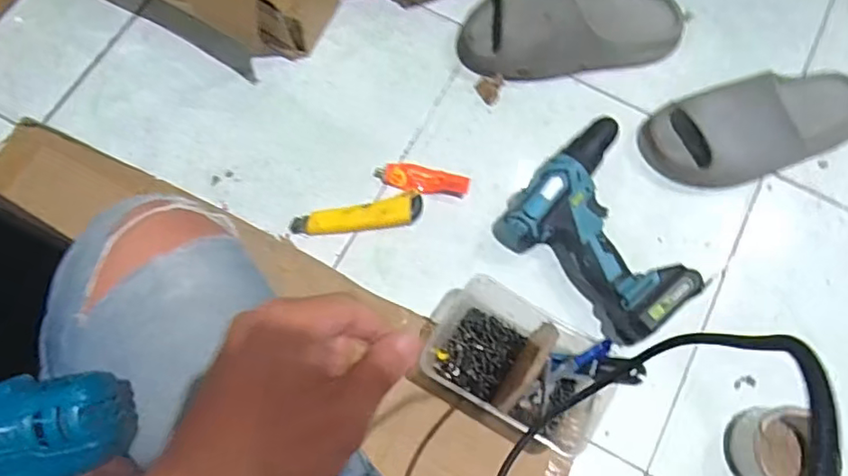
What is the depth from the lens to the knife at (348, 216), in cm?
69.1
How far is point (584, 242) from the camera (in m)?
0.634
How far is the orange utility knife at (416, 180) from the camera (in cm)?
71.4
